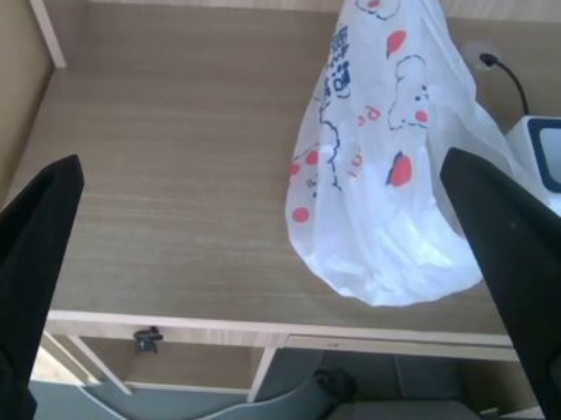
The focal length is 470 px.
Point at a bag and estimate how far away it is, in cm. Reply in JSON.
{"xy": [393, 110], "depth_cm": 40.3}
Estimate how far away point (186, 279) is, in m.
0.459
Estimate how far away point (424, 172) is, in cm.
36.3
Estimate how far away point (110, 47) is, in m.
0.647
